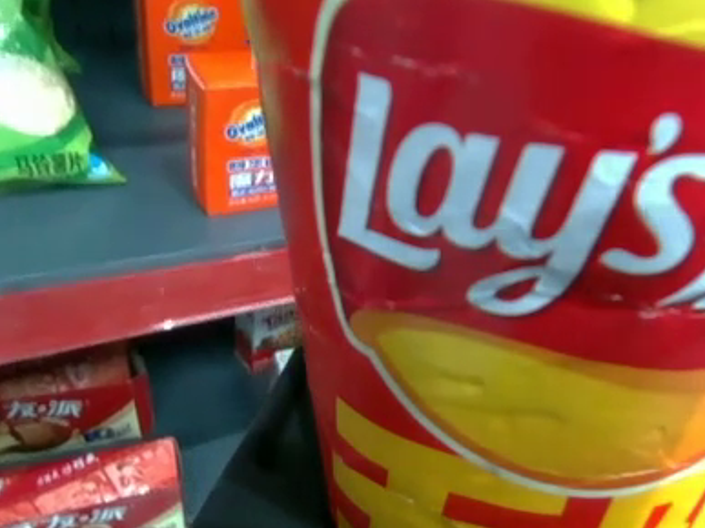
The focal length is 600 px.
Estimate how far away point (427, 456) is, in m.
0.061
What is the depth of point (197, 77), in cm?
35.8
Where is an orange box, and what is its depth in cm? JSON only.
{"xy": [230, 161], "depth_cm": 39.5}
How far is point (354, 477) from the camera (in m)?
0.069
